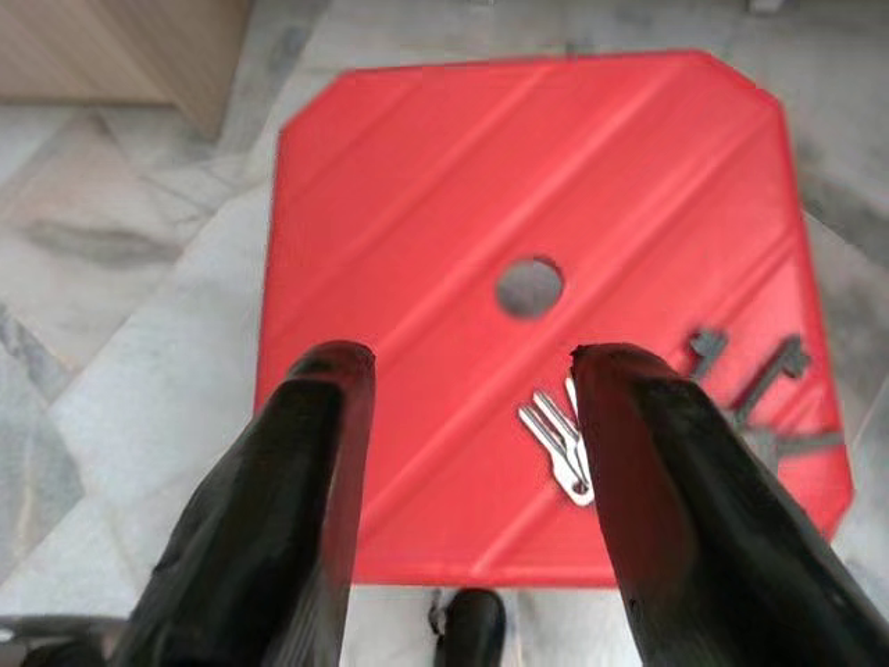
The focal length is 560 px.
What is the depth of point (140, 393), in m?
0.727
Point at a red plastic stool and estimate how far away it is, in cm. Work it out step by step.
Location: (636, 173)
Opposite edges: (262, 340), (818, 308)
Size in the image = √((818 − 262)² + (340 − 308)²) = 557 px
Physical size ≈ 25.5 cm
Depth = focal length × physical size ÷ size in the image = 560 × 25.5 ÷ 557 = 25.6 cm
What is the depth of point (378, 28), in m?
0.841
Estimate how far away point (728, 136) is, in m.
0.268
